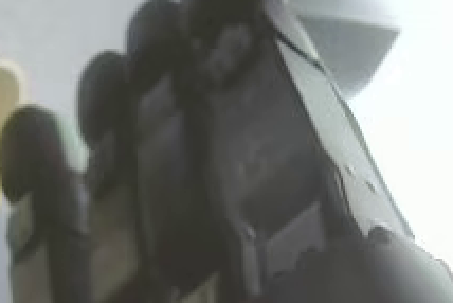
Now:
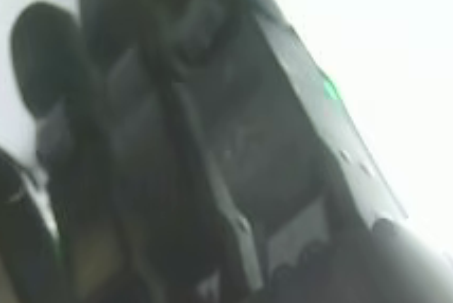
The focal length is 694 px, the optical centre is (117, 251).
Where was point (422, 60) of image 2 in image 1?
out of view
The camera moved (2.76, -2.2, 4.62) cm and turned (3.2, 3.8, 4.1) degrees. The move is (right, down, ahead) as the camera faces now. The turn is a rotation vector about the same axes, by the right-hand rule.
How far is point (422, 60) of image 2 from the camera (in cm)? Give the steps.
Same point in image 1: out of view, so can't triangulate
Estimated depth ≈ 32.0 cm
